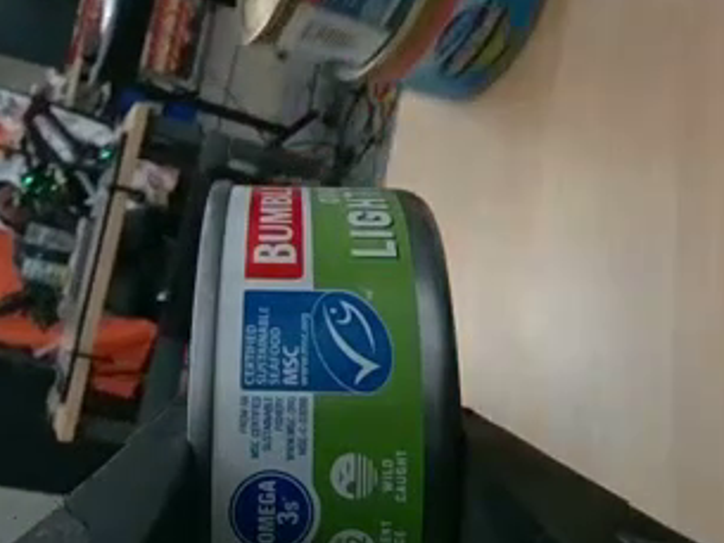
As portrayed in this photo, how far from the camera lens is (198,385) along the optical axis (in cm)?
9.4

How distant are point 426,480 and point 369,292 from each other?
0.025 metres

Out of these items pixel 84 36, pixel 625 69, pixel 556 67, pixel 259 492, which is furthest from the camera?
pixel 84 36

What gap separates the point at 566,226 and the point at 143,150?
2789mm

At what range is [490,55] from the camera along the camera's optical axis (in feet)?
0.893

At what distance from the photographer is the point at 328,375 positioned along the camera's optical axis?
0.312ft

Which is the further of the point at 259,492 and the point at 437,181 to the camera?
the point at 437,181

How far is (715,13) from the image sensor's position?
0.202 metres

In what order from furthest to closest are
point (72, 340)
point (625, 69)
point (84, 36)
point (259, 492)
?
point (84, 36)
point (72, 340)
point (625, 69)
point (259, 492)

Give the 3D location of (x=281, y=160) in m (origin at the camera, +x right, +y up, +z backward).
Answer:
(-0.316, 0.424, -2.951)

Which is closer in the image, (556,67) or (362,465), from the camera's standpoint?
(362,465)

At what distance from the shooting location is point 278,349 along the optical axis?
0.313ft

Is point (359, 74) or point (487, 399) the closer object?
point (487, 399)

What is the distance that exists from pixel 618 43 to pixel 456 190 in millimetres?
77

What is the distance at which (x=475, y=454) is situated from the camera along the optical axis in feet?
0.300

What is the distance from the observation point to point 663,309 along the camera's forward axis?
19.2cm

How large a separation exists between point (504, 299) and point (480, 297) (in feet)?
0.039

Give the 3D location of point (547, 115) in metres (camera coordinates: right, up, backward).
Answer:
(0.056, 0.049, -0.253)

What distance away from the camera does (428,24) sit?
0.848 ft

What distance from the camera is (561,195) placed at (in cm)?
23.7

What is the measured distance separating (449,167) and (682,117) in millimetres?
104

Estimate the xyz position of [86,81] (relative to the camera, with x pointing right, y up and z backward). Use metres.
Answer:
(-1.100, 0.760, -2.980)

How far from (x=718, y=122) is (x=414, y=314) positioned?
12.5 cm
